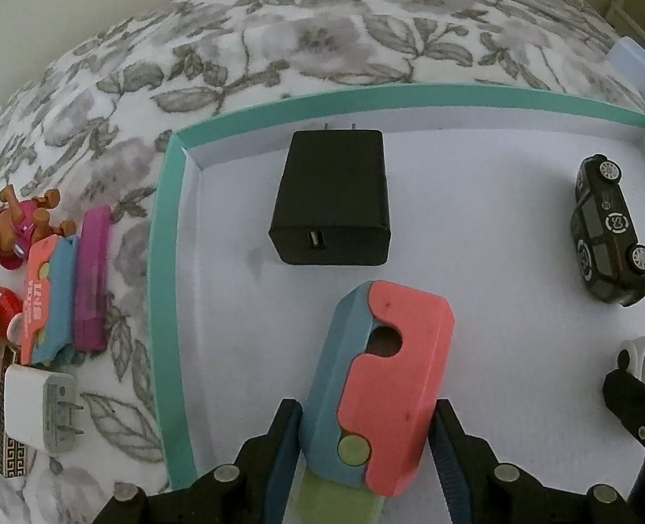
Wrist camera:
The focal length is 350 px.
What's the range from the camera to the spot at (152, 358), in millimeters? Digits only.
107
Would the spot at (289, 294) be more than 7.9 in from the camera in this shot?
no
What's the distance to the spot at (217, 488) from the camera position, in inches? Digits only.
2.5
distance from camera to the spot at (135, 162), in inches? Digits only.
7.2
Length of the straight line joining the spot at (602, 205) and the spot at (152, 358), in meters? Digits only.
0.189
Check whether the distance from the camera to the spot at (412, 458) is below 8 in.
yes
